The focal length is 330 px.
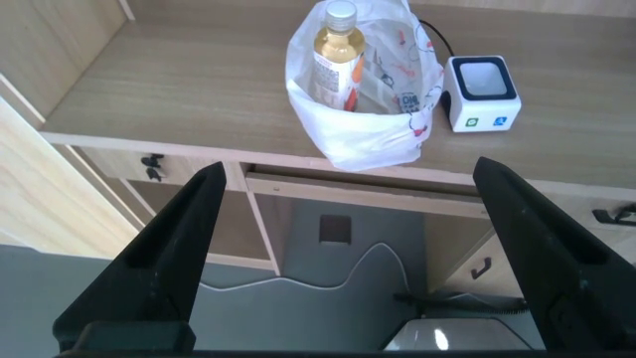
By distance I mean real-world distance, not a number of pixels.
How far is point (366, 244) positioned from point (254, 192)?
0.617 m

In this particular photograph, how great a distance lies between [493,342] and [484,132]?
61.3cm

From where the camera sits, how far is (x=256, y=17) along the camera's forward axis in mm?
678

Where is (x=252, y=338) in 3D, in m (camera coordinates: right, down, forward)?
(-0.178, 0.433, 0.958)

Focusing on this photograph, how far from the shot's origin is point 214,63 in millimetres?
590

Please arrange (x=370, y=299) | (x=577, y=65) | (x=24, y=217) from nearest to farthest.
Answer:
(x=577, y=65) < (x=24, y=217) < (x=370, y=299)

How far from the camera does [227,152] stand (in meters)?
0.483

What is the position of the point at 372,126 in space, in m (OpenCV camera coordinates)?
(0.067, -0.071, 0.384)

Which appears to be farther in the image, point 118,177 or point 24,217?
point 24,217

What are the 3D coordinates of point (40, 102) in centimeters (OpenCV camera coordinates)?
(-41.7, -13.0, 50.4)

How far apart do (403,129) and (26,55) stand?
0.540 m

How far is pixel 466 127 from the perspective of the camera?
1.605 feet

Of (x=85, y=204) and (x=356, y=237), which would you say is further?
(x=356, y=237)

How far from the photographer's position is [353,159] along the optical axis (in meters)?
0.419

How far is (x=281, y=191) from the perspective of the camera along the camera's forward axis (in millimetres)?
589

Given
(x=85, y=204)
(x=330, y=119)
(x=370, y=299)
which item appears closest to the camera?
(x=330, y=119)

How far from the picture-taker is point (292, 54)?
1.462 ft

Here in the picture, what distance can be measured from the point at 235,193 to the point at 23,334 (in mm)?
742

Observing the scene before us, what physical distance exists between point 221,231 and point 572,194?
85.4 cm

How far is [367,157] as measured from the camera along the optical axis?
0.418 m

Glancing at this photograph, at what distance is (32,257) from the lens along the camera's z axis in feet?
3.735

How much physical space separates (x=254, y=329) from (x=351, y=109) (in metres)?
0.751

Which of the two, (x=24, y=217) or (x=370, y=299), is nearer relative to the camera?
(x=24, y=217)
